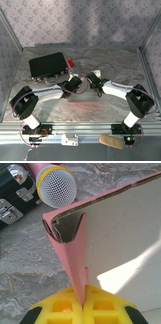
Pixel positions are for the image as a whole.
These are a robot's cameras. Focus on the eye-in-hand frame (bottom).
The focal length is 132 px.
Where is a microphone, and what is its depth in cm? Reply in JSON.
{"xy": [55, 184], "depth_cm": 15.3}
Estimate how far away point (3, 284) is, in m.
0.180
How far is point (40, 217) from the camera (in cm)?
19.8
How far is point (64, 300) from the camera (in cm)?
7.0
